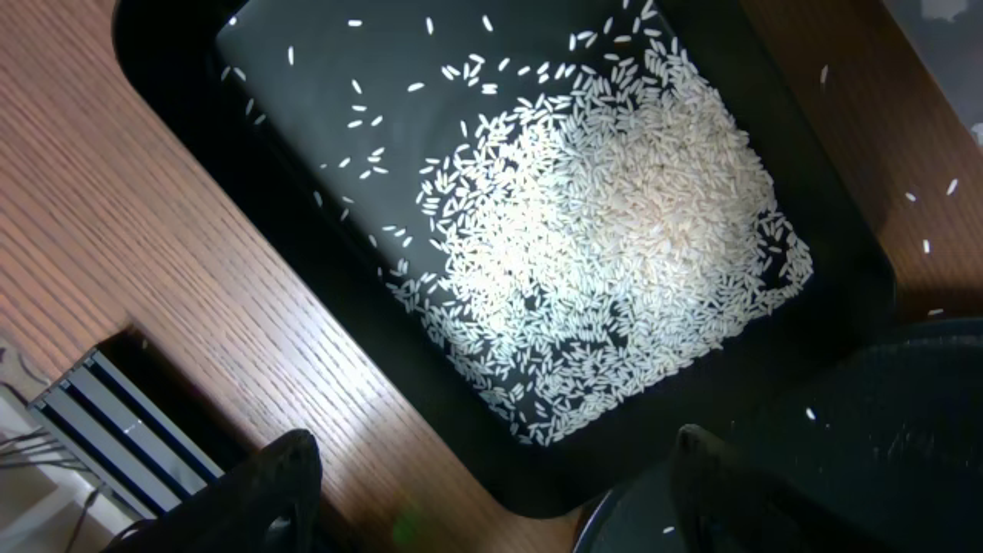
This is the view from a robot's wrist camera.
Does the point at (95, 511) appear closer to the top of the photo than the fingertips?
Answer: No
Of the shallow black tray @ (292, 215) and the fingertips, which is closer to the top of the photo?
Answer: The shallow black tray @ (292, 215)
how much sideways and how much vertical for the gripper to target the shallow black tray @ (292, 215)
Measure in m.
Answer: Left by 0.089 m, then up by 0.000 m
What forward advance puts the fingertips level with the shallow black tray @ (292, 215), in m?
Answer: About 0.139 m
